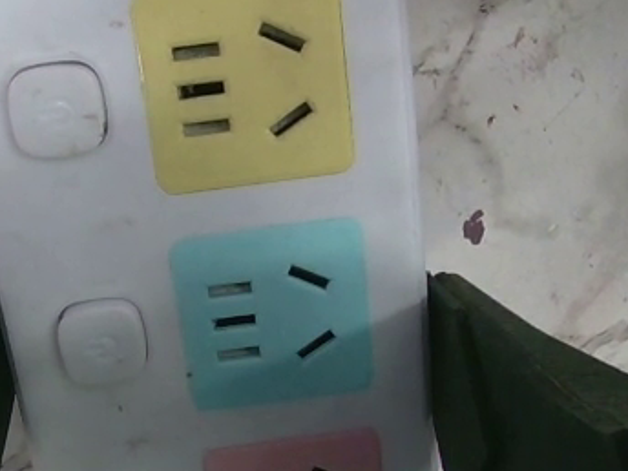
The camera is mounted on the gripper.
Give me the depth of the spot at (261, 426). Answer in a sentence.
=> The distance from the camera to the spot at (261, 426) is 13.2 centimetres.
What's the camera depth reading for the spot at (219, 389)? Answer in a sentence.
=> From the lens, the spot at (219, 389) is about 12.9 centimetres away.
dist the spot at (219, 420) to the spot at (219, 389)? Answer in a sentence.
=> The 3D distance between the spot at (219, 420) and the spot at (219, 389) comes to 0.6 centimetres.
Where along the depth axis is the spot at (136, 411), counting from the camera? Answer in a sentence.
=> As far as I can tell, the spot at (136, 411) is 12.8 centimetres from the camera.
